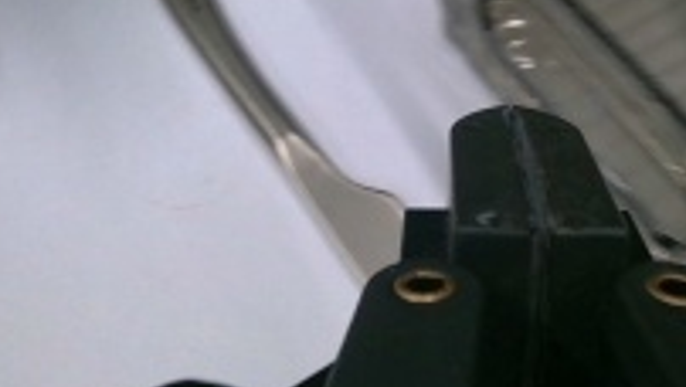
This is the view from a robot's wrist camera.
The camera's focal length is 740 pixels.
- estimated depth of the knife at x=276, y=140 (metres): 0.23
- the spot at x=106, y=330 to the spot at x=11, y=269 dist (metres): 0.04
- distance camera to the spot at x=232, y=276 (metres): 0.22
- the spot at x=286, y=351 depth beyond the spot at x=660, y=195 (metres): 0.05
